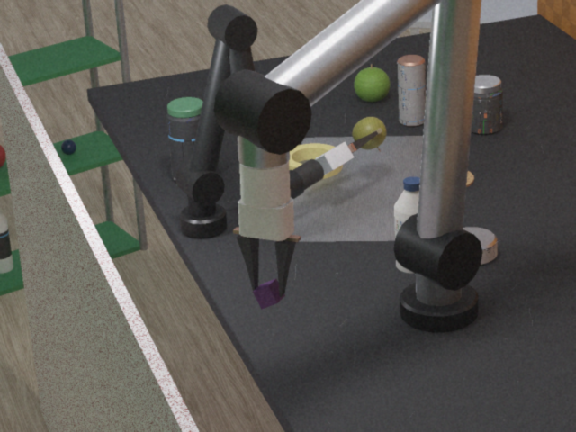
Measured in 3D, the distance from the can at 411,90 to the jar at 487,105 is 0.5 ft.
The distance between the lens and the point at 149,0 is 21.6 ft.
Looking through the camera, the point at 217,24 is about 9.6 ft away.
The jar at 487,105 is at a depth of 11.0 ft.
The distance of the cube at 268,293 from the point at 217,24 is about 2.0 ft.
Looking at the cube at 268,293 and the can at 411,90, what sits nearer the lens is the cube.
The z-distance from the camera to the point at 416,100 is 11.2 ft.
